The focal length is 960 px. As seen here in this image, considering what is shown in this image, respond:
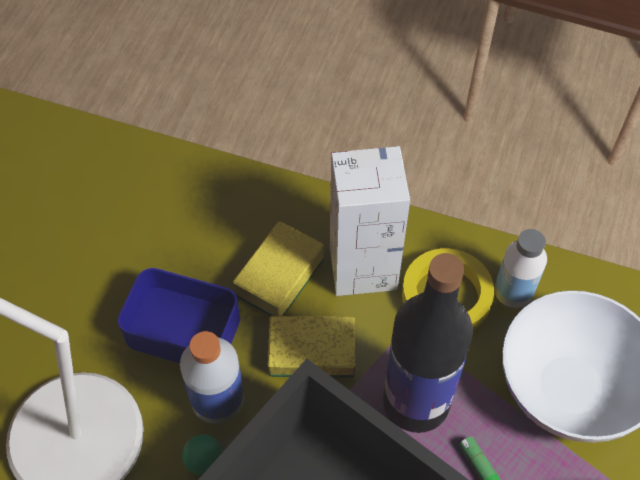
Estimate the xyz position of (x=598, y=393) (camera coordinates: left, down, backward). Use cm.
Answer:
(-31.4, 17.3, -107.7)

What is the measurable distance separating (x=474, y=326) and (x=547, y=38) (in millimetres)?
1717

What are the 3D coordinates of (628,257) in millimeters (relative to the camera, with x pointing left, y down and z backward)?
(-733, 42, -2271)

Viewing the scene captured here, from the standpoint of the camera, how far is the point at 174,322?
1.125 metres

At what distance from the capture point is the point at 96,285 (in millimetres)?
1155

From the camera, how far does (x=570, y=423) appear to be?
1055 millimetres

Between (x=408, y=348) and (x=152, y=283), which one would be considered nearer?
(x=408, y=348)

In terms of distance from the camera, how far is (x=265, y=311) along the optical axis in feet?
3.707

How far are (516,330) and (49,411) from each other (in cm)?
52.6

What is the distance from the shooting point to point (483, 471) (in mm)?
1017

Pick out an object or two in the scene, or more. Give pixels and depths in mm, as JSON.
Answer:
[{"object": "box", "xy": [367, 219], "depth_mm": 1007}, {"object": "bottle", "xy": [428, 350], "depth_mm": 890}]

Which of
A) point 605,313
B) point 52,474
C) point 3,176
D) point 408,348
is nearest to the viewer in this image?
point 408,348

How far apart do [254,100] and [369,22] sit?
419 mm

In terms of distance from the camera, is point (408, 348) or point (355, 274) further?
point (355, 274)

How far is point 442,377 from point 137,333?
35.4 cm

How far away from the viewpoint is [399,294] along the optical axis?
3.766ft

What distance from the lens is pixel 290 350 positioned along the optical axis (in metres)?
1.077

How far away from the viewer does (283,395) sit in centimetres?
95.2
